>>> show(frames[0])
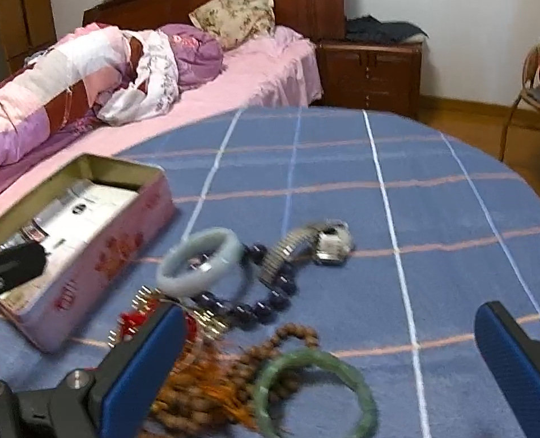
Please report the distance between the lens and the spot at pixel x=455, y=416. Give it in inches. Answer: 6 in
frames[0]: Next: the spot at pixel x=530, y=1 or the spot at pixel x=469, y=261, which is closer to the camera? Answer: the spot at pixel x=469, y=261
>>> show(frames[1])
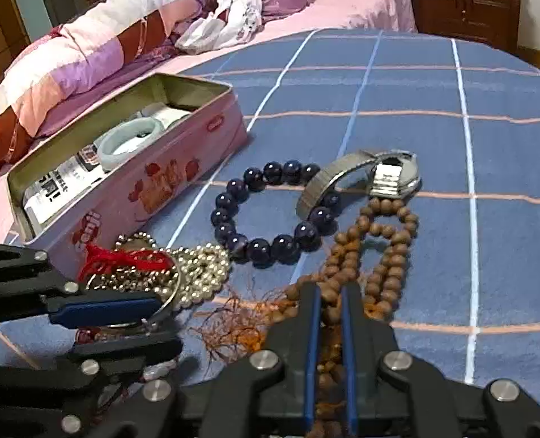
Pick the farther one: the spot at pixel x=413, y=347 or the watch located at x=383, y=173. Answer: the watch located at x=383, y=173
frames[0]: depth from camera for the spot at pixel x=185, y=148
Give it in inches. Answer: 17 in
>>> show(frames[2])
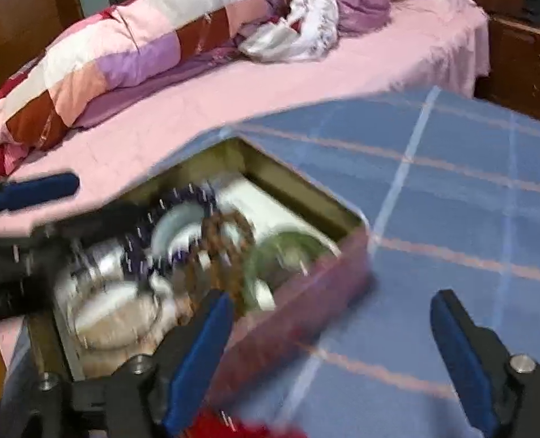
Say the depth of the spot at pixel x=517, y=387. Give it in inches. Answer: 2 in
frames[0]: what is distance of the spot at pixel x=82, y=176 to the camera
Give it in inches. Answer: 15 in
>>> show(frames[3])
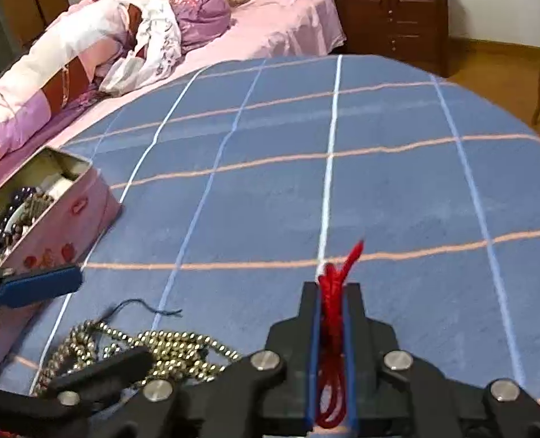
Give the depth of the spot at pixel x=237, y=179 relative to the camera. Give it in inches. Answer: 10 in
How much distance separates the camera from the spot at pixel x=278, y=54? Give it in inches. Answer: 42 in
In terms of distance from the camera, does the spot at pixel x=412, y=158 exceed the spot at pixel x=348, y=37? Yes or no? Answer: no
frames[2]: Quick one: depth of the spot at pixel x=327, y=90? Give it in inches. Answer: 29 in
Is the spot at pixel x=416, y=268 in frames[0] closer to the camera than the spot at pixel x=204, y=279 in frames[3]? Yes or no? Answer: no
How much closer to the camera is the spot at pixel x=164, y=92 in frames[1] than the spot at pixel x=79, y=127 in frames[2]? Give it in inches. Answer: 19 in
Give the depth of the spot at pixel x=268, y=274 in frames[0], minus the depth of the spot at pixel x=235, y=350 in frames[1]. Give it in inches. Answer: 4 in
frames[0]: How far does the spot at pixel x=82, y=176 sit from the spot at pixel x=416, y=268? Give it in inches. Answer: 15 in
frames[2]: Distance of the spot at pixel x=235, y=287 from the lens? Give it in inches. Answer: 8 in
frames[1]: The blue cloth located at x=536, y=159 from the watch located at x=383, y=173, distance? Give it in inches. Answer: 4 in
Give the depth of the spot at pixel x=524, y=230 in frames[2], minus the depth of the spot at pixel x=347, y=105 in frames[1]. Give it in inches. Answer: -3 in
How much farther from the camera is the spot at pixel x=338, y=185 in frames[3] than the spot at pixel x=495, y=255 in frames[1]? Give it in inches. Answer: 3 in
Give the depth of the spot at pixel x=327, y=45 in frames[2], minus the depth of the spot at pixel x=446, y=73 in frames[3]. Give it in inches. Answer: -20 in
